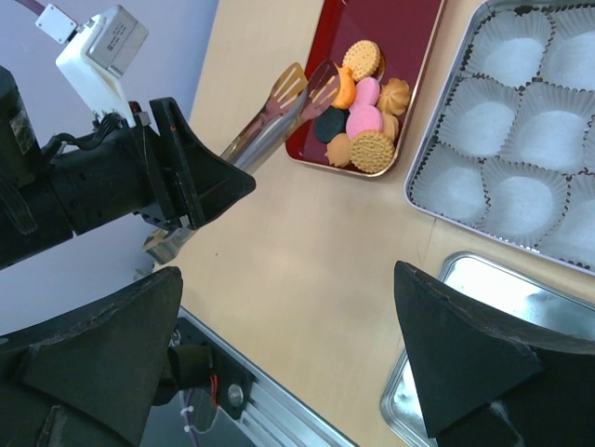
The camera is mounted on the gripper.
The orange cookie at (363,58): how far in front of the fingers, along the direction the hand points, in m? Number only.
0.335

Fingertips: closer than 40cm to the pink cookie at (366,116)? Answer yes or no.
Yes

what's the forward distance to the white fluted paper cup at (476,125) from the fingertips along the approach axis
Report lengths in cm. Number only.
20.3

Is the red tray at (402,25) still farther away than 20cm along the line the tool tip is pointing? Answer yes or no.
Yes

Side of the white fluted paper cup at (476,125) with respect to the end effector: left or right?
right

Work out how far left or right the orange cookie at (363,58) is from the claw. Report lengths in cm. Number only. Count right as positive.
+8.0

